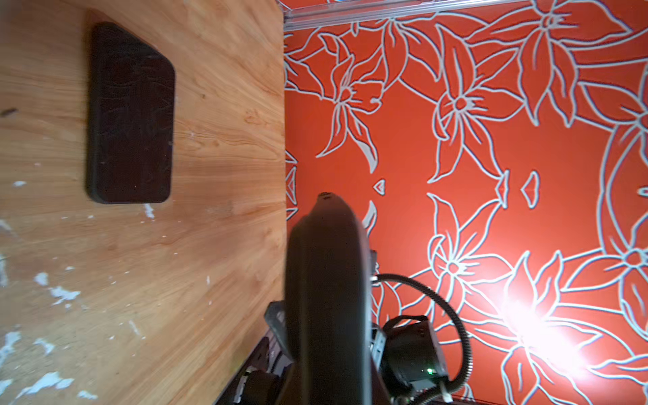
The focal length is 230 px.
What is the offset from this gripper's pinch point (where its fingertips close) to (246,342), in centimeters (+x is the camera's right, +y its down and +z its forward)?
(-15.7, 21.0, 33.6)

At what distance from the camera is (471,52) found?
22.38 inches

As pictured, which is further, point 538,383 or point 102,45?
point 538,383

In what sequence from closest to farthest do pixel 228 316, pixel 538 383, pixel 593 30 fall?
1. pixel 228 316
2. pixel 593 30
3. pixel 538 383

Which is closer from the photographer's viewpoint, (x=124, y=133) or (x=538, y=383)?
(x=124, y=133)

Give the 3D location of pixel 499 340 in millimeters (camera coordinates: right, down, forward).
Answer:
(457, 368, 612)

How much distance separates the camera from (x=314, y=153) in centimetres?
67.5

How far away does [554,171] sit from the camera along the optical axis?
551 millimetres

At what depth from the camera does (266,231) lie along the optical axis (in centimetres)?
50.8

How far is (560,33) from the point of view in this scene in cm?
52.9

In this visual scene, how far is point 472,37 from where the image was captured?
1.854ft

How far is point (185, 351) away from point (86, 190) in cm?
22.0

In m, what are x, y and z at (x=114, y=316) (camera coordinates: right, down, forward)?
(-0.203, 0.107, 0.214)

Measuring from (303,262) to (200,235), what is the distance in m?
0.299

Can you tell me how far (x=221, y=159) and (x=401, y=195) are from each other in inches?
18.24

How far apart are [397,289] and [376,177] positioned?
0.309 meters

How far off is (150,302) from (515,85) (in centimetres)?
80.4

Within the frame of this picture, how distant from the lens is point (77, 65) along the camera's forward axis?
18.6 cm

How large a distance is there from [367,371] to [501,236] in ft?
2.226

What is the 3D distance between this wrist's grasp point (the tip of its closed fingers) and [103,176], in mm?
230

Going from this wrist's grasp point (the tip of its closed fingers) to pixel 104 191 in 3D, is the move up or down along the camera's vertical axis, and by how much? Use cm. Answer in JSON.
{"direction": "up", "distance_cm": 5.3}

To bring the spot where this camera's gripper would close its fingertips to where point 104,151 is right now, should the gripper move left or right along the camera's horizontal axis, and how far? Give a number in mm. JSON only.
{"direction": "left", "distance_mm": 195}

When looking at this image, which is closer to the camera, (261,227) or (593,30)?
(261,227)

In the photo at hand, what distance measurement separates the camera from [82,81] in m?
0.189

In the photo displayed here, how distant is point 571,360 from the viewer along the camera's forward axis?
22.85 inches

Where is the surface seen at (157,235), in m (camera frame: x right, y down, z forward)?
(-0.194, 0.042, 0.255)

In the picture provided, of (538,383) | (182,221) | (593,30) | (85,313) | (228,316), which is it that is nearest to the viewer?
(85,313)
